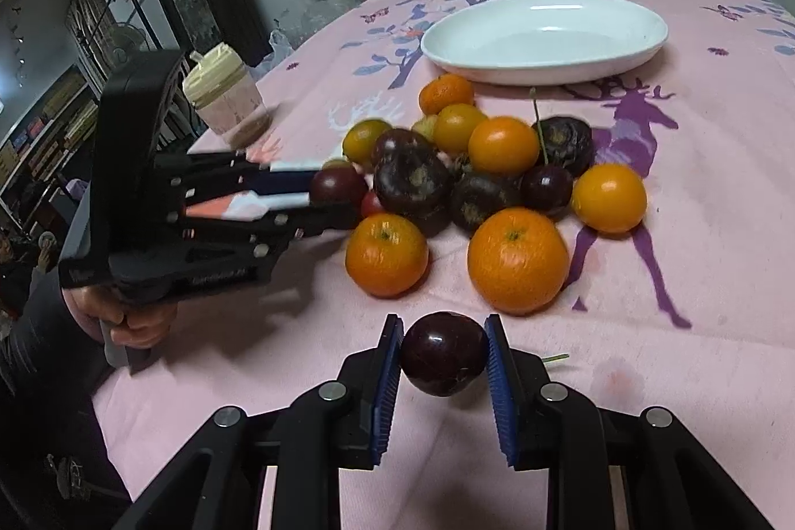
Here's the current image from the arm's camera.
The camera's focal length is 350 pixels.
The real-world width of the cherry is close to 3.0 centimeters.
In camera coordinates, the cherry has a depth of 10.6 centimeters.
